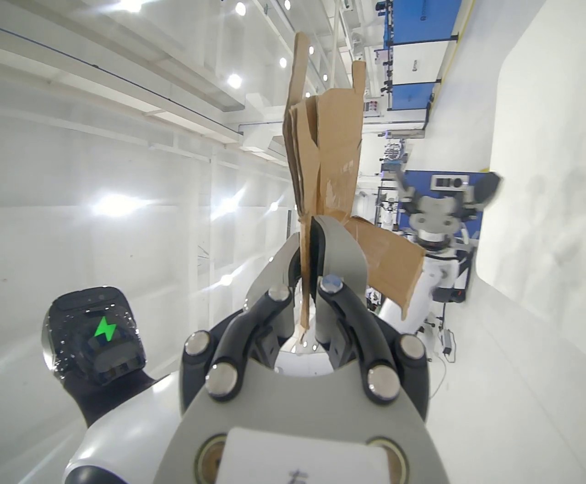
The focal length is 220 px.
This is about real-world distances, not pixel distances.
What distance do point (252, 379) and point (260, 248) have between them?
6747 millimetres

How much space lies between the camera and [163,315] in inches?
177.00

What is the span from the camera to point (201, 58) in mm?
4024

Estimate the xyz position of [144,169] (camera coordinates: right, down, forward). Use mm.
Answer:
(-3116, -1182, 4133)

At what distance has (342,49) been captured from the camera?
584.3cm

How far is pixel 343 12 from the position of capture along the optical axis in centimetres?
483.6

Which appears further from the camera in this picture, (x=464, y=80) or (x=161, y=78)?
(x=161, y=78)

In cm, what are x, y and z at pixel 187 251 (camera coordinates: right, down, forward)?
(-263.4, 49.8, 488.9)

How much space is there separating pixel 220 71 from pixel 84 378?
5702 millimetres

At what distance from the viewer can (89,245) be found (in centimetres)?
347.2

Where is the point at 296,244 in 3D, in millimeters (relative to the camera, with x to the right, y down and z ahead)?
(-3, 8, 114)

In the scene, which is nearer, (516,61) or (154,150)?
(516,61)

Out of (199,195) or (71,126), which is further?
(199,195)

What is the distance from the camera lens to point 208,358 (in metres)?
0.068

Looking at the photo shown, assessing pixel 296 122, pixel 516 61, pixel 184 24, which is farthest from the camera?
pixel 184 24

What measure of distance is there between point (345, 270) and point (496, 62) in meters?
3.387

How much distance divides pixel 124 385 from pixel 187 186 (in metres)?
5.199

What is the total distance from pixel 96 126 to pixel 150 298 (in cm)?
330.3

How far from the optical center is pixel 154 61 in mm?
3576

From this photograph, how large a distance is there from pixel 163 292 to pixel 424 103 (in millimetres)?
7820

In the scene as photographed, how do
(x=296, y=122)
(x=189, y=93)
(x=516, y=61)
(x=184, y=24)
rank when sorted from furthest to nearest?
(x=189, y=93) → (x=184, y=24) → (x=516, y=61) → (x=296, y=122)

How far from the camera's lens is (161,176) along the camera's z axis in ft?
14.471

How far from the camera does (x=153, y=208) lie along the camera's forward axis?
430.9 centimetres
